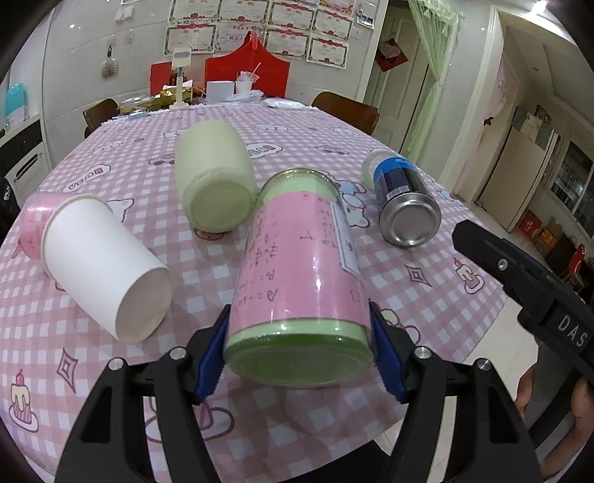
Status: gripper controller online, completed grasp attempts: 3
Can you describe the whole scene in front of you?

I'm looking along a table covered with a pink and white checked cloth, with several cups and a can lying on their sides. Further back there are red chairs or covers and assorted items on the table, with papers on the wall behind. To the right, a doorway opens onto another room with a pale fridge-like appliance and a window.

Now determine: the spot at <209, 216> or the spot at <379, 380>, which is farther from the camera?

the spot at <209, 216>

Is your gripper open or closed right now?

Partly open, around a cup

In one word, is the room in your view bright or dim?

Bright

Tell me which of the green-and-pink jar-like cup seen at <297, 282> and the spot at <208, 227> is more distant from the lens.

the spot at <208, 227>

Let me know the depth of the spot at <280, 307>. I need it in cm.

around 7.8 centimeters

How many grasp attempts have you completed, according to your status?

I have completed 3 grasp attempts.

